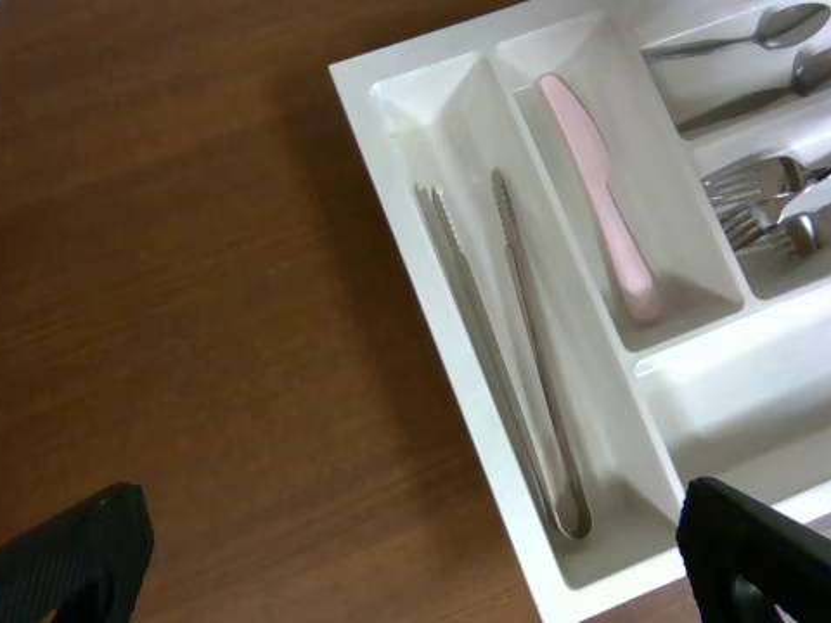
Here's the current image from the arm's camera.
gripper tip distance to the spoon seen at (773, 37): 444 millimetres.
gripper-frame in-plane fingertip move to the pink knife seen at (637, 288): 139 millimetres to the right, 71 millimetres down.
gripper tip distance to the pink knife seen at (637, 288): 300 millimetres.
